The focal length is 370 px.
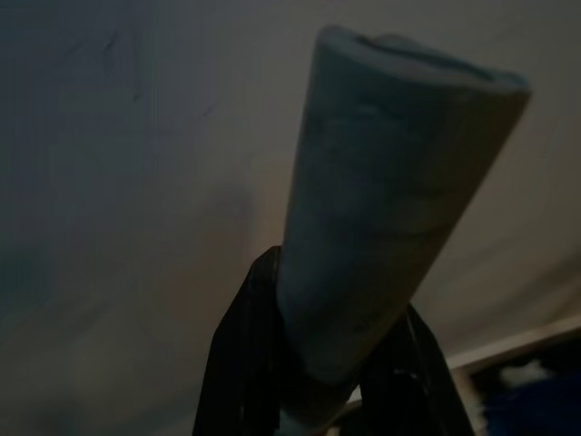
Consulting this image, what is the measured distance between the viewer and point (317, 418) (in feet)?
0.271

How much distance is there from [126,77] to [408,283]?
0.591 ft

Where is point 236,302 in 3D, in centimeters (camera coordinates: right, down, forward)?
(-1.1, 1.6, 7.2)

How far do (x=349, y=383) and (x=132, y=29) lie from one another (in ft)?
0.579

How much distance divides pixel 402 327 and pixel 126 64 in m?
0.179

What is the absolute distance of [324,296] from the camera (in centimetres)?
6.1

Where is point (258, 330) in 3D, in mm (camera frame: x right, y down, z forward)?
(-6, 20, 66)

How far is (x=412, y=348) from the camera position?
0.213 ft

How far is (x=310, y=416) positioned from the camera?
0.081 metres

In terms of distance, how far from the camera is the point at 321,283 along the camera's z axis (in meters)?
0.060

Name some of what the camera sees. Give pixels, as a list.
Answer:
- pale brush handle (381, 208)

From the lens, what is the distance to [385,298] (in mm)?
61

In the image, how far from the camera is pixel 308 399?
77 millimetres

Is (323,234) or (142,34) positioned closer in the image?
(323,234)

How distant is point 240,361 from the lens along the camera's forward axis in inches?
2.46

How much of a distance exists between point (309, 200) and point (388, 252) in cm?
1.4

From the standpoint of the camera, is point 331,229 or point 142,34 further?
point 142,34
